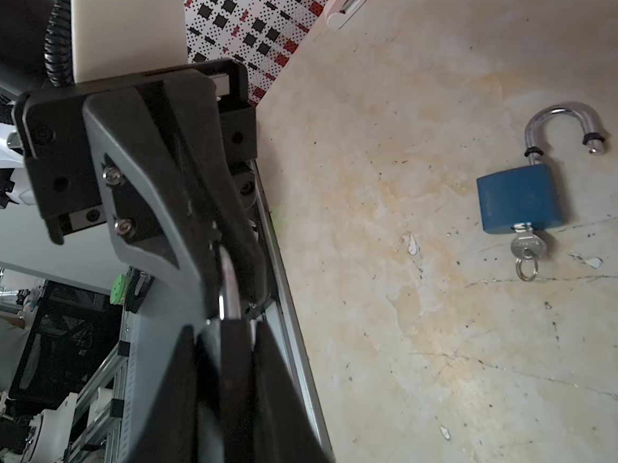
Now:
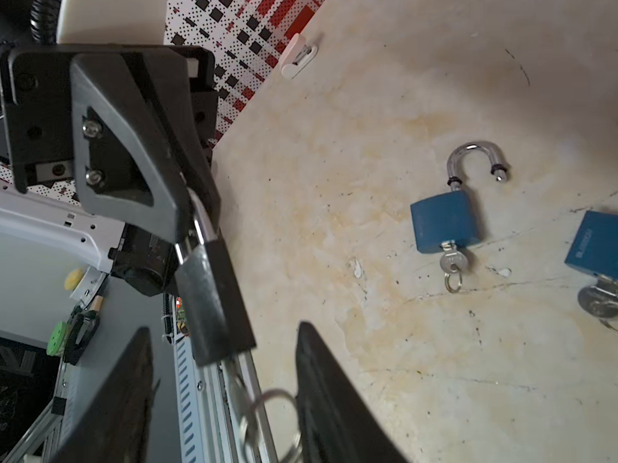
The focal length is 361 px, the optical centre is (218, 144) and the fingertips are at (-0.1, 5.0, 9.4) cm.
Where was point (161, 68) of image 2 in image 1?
[184, 96]
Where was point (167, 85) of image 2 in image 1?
[192, 114]
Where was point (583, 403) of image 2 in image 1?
out of view
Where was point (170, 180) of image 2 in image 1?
[193, 244]
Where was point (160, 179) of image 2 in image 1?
[182, 244]
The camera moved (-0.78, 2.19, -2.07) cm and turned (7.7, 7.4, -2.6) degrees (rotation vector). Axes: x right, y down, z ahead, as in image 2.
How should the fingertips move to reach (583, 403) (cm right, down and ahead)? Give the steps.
Same point in image 1: out of view, so can't triangulate
Depth by eye ≈ 19.6 cm
Right of the camera ≈ 19.9 cm
Down from the camera ≈ 13.3 cm
Offset = (right, down, depth) − fingertips = (19.9, 13.3, 19.6) − (-0.1, 5.0, 9.4) = (20.0, 8.3, 10.2) cm
Between the fingers? no
